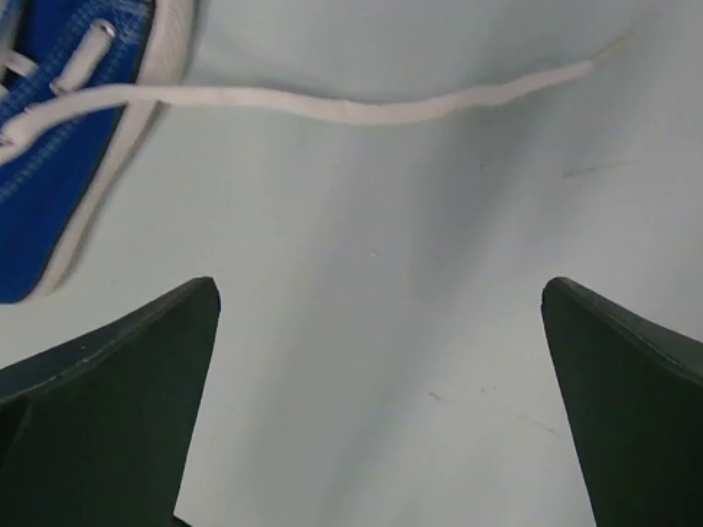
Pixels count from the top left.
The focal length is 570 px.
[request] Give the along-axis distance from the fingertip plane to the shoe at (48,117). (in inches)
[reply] ~4.7 inches
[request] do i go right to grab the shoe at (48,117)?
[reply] No
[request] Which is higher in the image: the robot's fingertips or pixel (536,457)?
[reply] The robot's fingertips
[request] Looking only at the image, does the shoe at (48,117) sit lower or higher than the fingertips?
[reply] Higher
